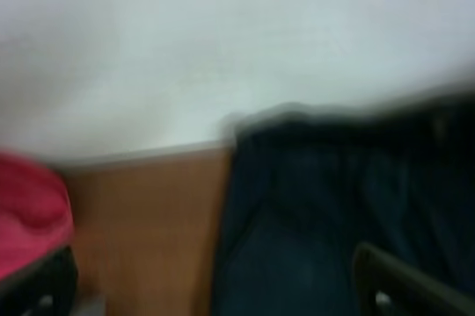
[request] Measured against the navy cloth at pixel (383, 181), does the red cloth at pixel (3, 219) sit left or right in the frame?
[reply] Left
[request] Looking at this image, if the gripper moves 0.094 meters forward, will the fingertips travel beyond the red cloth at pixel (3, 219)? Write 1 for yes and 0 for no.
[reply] 0
